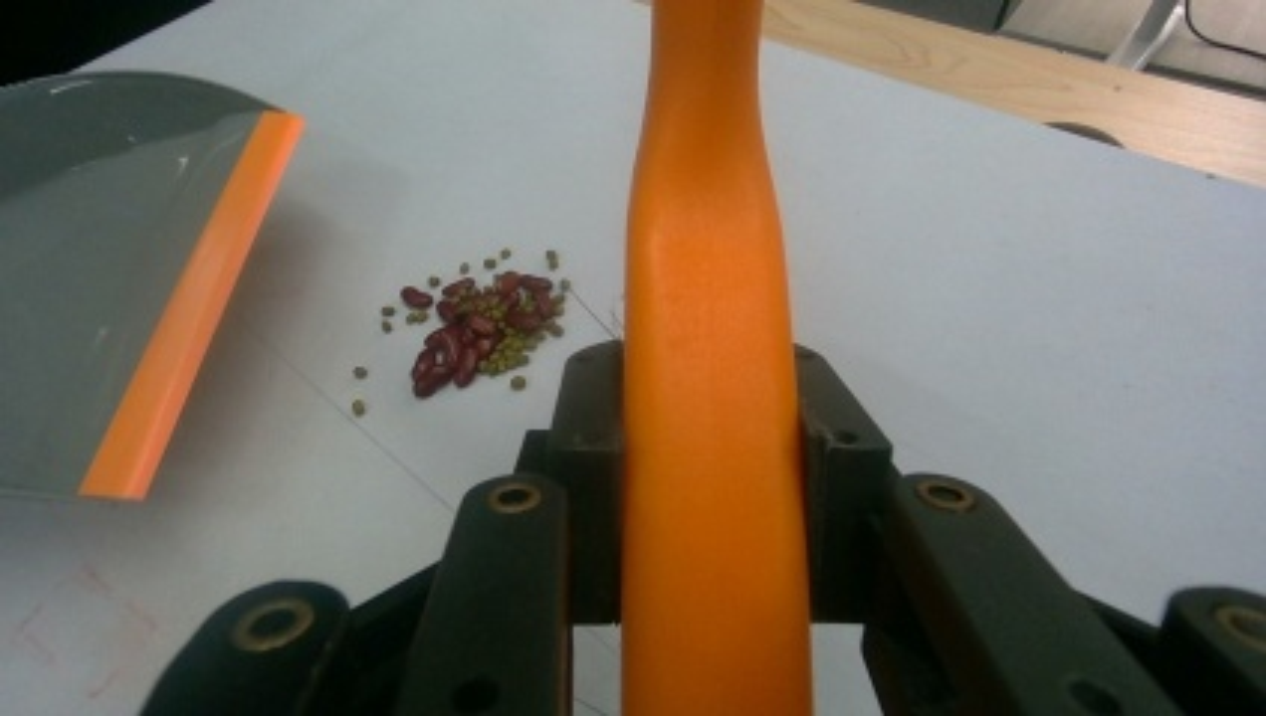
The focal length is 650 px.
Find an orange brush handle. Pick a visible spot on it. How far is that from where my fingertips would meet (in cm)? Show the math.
Where the fingertips would meet: pixel (683, 395), depth ≈ 11.2 cm
Orange brush handle: pixel (715, 607), depth ≈ 7.3 cm
Forward = object depth - fingertip depth = 7.3 - 11.2 = -3.9 cm
Right of the fingertips ≈ 0.1 cm
Down from the fingertips ≈ 2.2 cm
Straight-line distance = √(forward² + right² + down²) = √((-3.9)² + 0.1² + 2.2²) = 4.5 cm
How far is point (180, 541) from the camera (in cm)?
22.2
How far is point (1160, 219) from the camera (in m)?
0.262
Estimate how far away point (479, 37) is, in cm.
39.3
